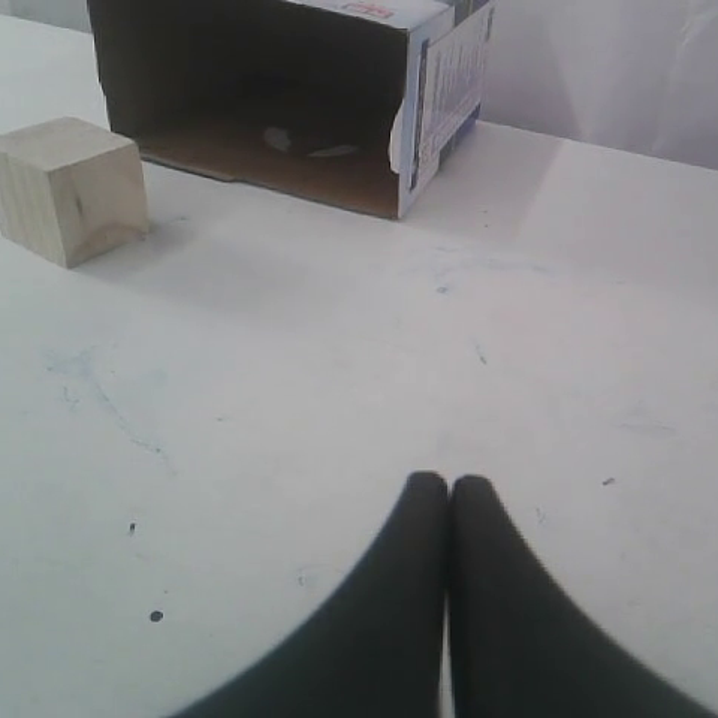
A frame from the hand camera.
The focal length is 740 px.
lateral correction for the cube: left
